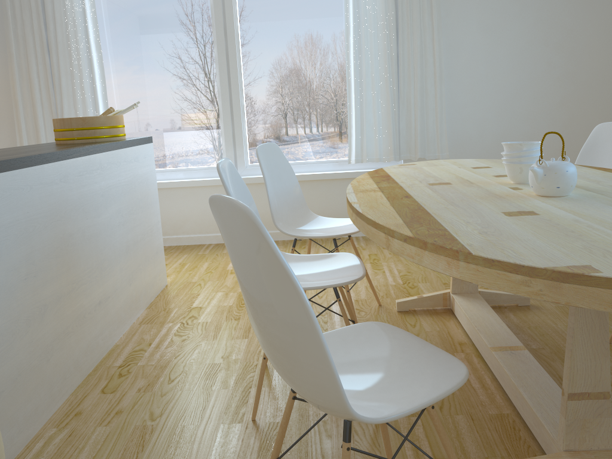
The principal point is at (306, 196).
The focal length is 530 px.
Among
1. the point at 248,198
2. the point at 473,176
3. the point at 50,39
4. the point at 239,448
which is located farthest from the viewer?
the point at 50,39

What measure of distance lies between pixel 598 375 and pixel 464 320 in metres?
1.04

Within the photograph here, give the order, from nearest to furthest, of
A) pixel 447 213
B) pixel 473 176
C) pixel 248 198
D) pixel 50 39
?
pixel 447 213 < pixel 248 198 < pixel 473 176 < pixel 50 39

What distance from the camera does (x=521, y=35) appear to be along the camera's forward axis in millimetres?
4085

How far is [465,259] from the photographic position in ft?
3.81

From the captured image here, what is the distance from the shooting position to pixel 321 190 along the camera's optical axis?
170 inches

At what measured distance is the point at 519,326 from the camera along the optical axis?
2468 mm

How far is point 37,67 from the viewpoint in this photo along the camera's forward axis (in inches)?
164

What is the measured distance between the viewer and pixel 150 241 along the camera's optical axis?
3.12 metres

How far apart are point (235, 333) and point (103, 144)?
1108mm

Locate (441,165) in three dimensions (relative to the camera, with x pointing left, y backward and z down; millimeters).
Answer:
(-712, -2783, -162)

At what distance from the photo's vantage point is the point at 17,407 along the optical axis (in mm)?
1734

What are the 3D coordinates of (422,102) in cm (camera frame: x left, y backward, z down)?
(-90, -410, -73)

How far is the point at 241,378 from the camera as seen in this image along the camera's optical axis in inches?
84.1

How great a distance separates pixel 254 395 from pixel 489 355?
3.03 ft

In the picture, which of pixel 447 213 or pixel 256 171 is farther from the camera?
pixel 256 171

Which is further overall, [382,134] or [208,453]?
[382,134]

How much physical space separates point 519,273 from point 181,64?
3.73m

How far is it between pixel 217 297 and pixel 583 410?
2099mm

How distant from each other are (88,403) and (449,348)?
149 centimetres

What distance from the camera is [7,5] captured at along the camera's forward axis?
4.08 m

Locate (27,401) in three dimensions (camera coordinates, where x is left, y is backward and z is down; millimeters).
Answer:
(945, -1796, 697)

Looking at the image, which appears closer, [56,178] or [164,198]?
[56,178]
